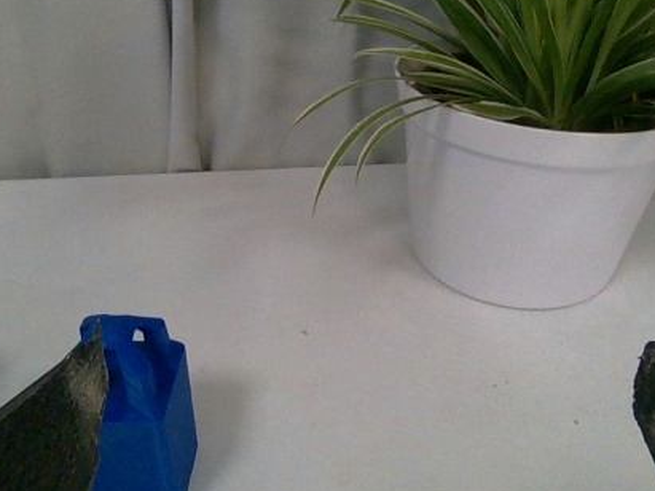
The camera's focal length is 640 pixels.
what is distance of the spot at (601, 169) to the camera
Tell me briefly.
34.5 cm, roughly.
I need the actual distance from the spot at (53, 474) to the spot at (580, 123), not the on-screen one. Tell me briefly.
Just about 37.7 cm.
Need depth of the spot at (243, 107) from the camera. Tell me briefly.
Approximately 54.2 cm.
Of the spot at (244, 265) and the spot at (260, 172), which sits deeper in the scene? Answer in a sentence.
The spot at (260, 172) is the more distant one.
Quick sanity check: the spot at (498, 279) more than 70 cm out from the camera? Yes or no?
no
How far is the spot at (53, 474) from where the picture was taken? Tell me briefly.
About 8.1 cm.
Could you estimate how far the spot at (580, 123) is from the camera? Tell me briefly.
Looks like 39.0 cm.
